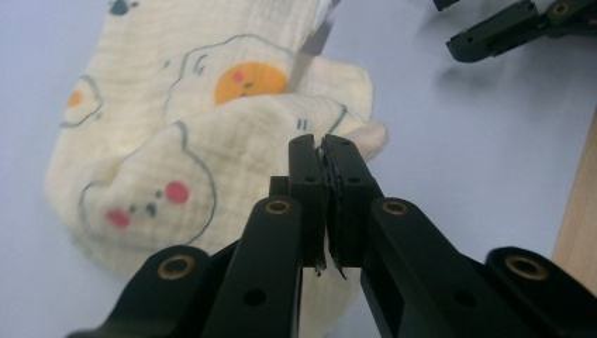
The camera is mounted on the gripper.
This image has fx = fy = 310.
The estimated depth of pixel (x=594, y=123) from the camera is 19 centimetres.
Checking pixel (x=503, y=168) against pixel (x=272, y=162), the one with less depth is pixel (x=272, y=162).
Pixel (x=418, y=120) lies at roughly 18 centimetres from the camera.
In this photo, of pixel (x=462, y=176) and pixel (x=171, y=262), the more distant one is pixel (x=462, y=176).
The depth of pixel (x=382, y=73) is 19 centimetres.
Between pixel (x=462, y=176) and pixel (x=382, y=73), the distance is 8 centimetres.
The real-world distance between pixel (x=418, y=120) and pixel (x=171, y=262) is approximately 16 centimetres.
